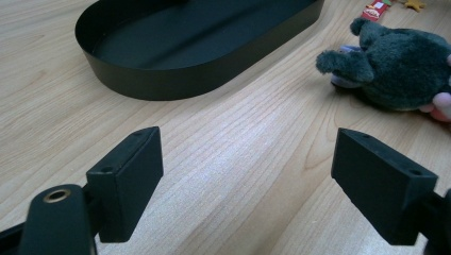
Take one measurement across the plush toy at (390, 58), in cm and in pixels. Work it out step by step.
True size: about 5.8 cm
Endpoints: (380, 104), (398, 29)
Size in pixels = sqrt((398 - 380)^2 + (104 - 29)^2) = 77 px
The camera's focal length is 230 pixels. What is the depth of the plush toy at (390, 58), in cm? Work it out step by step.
Depth = focal length * true size / size in pixels = 230 * 5.8 / 77 = 17.3 cm
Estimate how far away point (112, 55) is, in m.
0.215
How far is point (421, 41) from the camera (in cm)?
15.9
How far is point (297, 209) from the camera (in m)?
0.133
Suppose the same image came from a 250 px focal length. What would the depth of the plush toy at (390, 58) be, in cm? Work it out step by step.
Depth = focal length * true size / size in pixels = 250 * 5.8 / 77 = 18.8 cm
